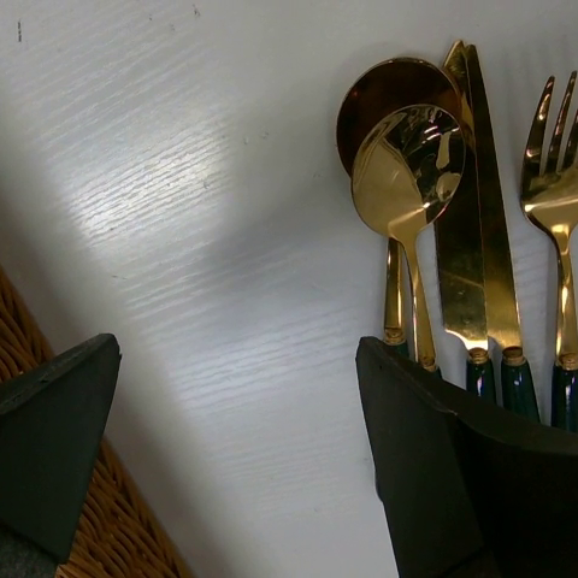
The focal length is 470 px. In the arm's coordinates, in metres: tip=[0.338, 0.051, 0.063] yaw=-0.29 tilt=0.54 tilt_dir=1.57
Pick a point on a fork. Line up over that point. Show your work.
Fork: at (562, 205)
Going straight down, the gripper lands at: (260, 293)
Error right in the image ≈ 0.105 m
Error up in the image ≈ 0.040 m
Image right, in the arm's axes = (cos(yaw), sin(yaw)) = (cos(-0.29), sin(-0.29)) = (0.958, -0.286)
Image up, in the arm's axes = (-sin(yaw), cos(yaw)) = (0.286, 0.958)
Move = error right * image right + error up * image up = 0.105 * (0.958, -0.286) + 0.040 * (0.286, 0.958) = (0.112, 0.008) m
New position = tip + move = (0.338, 0.051) + (0.112, 0.008) = (0.450, 0.059) m
Distance to move = sqrt(0.112^2 + 0.008^2) = 0.112 m
Lined up before the move (within 0.02 m)? 0.112 >= 0.02, so no
